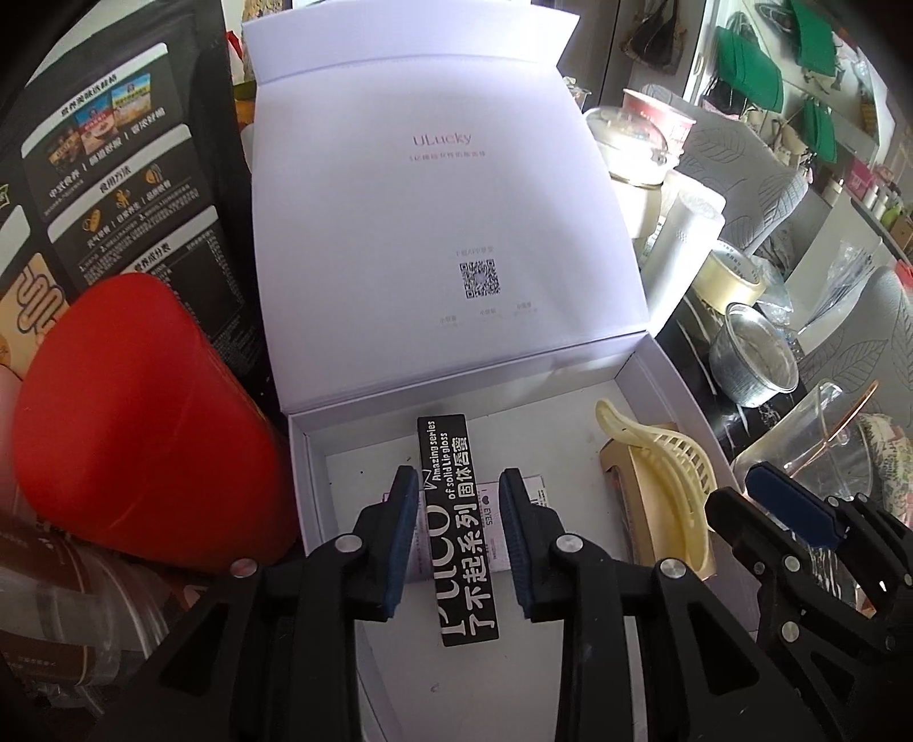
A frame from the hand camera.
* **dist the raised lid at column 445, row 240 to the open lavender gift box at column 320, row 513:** 0.15 meters
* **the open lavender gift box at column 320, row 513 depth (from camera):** 0.16 meters
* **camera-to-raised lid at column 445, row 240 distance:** 0.17 meters
